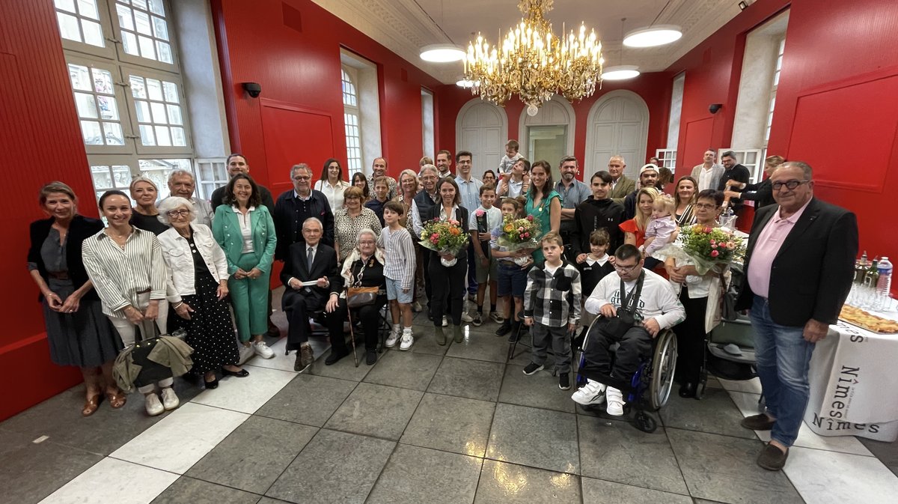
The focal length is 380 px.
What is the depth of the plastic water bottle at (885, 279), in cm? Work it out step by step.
Endpoints: (886, 256), (882, 307)
Real size ≈ 34.4 cm
Size in pixels = sqrt((886 - 882)^2 + (307 - 256)^2) = 51 px
Depth = focal length * real size / size in pixels = 380 * 34.4 / 51 = 256.3 cm
